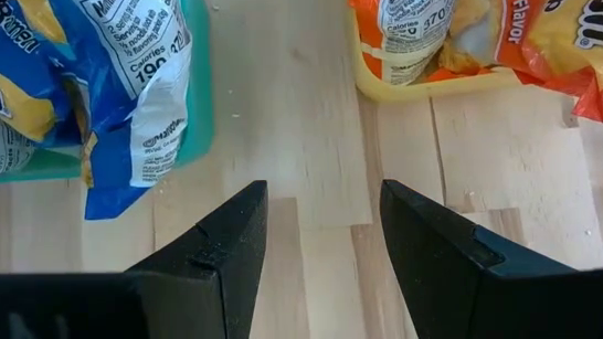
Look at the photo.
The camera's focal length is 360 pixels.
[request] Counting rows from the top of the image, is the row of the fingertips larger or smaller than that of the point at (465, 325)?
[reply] smaller
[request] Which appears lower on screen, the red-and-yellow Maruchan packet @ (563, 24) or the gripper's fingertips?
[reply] the gripper's fingertips
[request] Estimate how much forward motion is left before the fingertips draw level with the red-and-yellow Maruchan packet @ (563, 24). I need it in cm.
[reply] about 3.6 centimeters
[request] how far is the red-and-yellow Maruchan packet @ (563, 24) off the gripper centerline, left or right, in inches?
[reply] right: 3.3 inches
